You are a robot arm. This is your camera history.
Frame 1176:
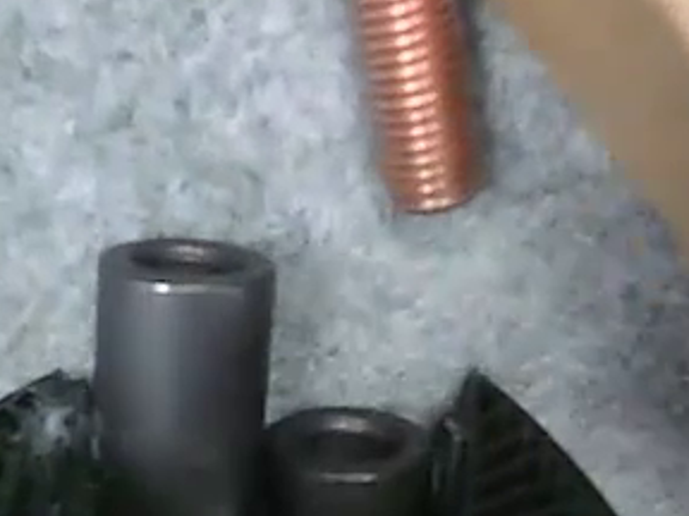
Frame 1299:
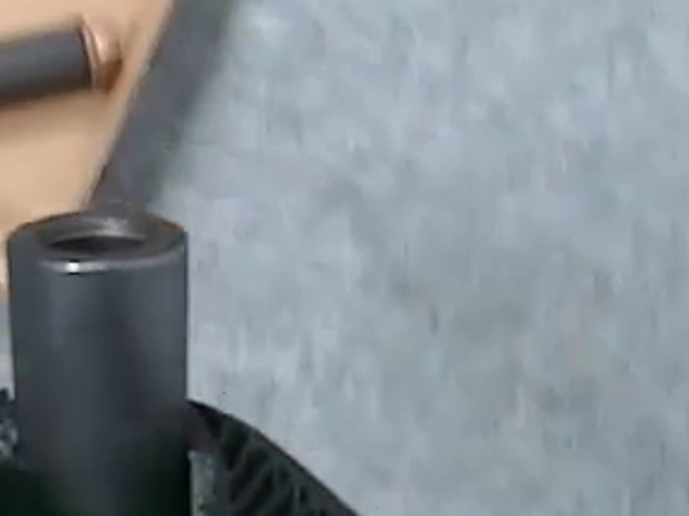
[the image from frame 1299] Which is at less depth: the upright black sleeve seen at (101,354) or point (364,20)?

For the upright black sleeve seen at (101,354) versus point (364,20), closer to the camera is the upright black sleeve seen at (101,354).

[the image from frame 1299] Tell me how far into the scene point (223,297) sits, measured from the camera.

The camera depth at point (223,297) is 293 mm.

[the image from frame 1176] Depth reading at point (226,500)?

Along the camera's viewing axis, point (226,500) is 105 mm out.

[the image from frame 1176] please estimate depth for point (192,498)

Point (192,498) is at a depth of 103 mm.

